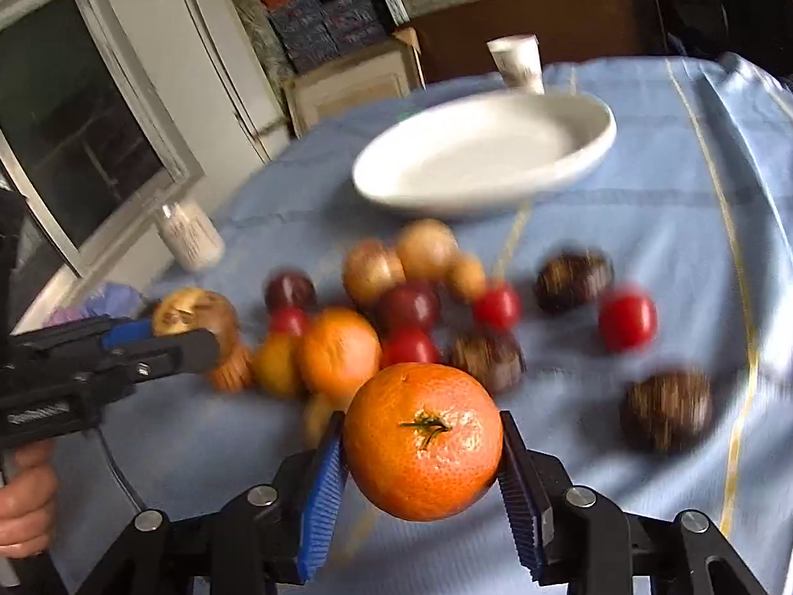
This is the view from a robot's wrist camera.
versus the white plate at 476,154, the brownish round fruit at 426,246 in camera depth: closer
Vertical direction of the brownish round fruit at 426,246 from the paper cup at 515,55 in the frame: down
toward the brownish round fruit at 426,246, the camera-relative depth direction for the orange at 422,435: farther
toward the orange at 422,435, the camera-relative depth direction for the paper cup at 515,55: closer
